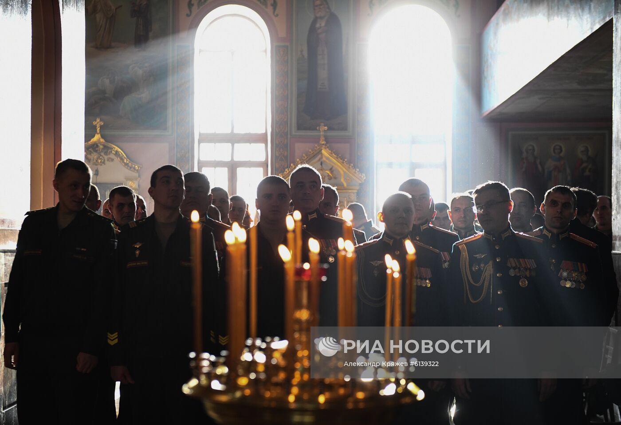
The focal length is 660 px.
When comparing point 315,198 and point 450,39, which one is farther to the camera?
point 450,39

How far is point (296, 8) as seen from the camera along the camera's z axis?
15.7m

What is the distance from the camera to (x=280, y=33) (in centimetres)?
1570

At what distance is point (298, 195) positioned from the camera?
14.0 feet

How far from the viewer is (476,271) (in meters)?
3.99

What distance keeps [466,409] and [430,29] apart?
1416cm

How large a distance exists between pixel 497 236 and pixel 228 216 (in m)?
2.96

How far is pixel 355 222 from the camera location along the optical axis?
23.5 feet

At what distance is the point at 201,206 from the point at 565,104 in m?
10.6

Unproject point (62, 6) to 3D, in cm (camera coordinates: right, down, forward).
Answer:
(-242, -201, 641)

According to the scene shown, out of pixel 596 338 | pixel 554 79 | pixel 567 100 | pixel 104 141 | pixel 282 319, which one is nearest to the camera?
pixel 282 319

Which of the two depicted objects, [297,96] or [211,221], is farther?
[297,96]

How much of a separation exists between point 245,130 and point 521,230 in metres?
11.5

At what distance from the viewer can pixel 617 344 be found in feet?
16.0

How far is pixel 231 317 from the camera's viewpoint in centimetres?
145

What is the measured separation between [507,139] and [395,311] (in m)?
14.4

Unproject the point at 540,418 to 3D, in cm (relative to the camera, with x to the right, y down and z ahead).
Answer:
(131, 117, 374)

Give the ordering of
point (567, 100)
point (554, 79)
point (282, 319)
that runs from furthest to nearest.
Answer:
point (567, 100) > point (554, 79) > point (282, 319)

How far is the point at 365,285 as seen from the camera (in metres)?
3.93

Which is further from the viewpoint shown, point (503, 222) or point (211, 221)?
point (211, 221)

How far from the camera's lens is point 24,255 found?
380cm

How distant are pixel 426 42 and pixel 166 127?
6839 mm

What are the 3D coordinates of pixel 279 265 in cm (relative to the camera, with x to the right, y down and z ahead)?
(-17, 29, 357)
